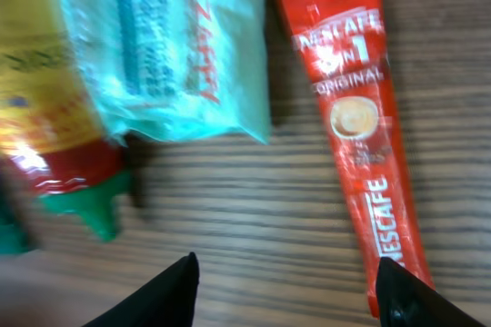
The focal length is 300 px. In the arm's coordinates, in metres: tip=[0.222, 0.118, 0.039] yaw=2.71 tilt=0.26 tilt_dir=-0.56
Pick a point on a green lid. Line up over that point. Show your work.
Green lid: pixel (86, 203)
Going straight down, the gripper lands at: (315, 193)
Gap right in the picture ≈ -0.106 m
Gap up in the picture ≈ -0.004 m
Picture right, in the arm's axes = (cos(yaw), sin(yaw)) = (cos(2.71), sin(2.71)) = (-0.908, 0.418)
Picture up, in the arm's axes = (-sin(yaw), cos(yaw)) = (-0.418, -0.908)
Move = gap right · picture right + gap up · picture up = -0.106 · (-0.908, 0.418) + (-0.004) · (-0.418, -0.908) = (0.098, -0.041) m
New position = tip + move = (0.222, 0.118) + (0.098, -0.041) = (0.320, 0.077) m
Distance to move = √(0.098² + (-0.041)²) = 0.106 m
Lined up to begin with (within 0.02 m)? 0.106 ≥ 0.02, so no
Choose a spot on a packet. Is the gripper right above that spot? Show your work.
Packet: pixel (172, 54)
Going straight down, the gripper lands at: (315, 193)
Gap right in the picture ≈ -0.048 m
Gap up in the picture ≈ 0.065 m
Picture right, in the arm's axes = (cos(yaw), sin(yaw)) = (cos(2.71), sin(2.71)) = (-0.908, 0.418)
Picture up, in the arm's axes = (-sin(yaw), cos(yaw)) = (-0.418, -0.908)
Move = gap right · picture right + gap up · picture up = -0.048 · (-0.908, 0.418) + 0.065 · (-0.418, -0.908) = (0.016, -0.079) m
New position = tip + move = (0.222, 0.118) + (0.016, -0.079) = (0.238, 0.039) m
Distance to move = √(0.016² + (-0.079)²) = 0.081 m
Lined up (within 0.02 m)? 0.081 ≥ 0.02, so no
